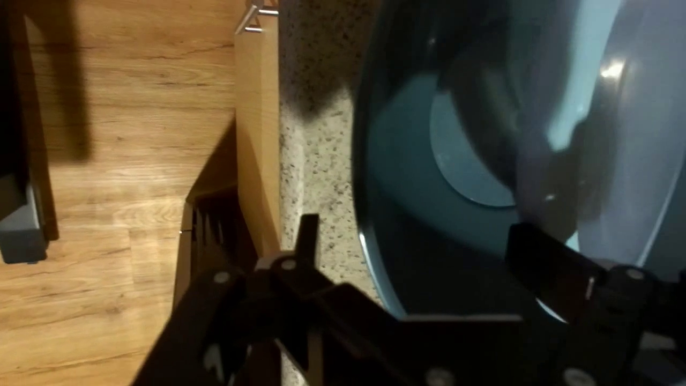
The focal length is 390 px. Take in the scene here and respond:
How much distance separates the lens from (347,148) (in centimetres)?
26.1

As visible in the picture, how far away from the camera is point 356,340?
0.267ft

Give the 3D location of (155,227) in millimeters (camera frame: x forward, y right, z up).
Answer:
(1043, -502, -88)

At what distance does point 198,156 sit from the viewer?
3.400ft

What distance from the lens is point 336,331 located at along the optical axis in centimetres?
8.7

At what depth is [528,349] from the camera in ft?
0.285

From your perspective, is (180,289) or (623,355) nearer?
(623,355)

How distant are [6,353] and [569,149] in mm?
1345

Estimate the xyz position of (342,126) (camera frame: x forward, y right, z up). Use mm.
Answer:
(256, -2, 44)

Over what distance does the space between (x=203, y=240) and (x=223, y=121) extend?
1.270 feet

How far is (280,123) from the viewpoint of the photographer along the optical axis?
0.254 meters

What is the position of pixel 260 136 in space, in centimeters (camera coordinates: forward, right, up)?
(57.8, -12.5, 8.5)

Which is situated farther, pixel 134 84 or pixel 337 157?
pixel 134 84

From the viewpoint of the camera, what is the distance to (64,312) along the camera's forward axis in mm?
1023

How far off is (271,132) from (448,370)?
1.449 feet

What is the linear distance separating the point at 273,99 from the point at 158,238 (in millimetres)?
753

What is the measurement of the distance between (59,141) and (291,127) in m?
0.935

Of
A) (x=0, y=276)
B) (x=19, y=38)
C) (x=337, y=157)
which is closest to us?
(x=337, y=157)

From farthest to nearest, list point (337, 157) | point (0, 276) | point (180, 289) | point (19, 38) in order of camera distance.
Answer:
1. point (0, 276)
2. point (19, 38)
3. point (180, 289)
4. point (337, 157)

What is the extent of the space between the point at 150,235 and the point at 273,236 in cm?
67.4

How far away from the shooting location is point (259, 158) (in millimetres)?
603

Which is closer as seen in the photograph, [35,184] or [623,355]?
[623,355]

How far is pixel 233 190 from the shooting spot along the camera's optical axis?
1.076 metres
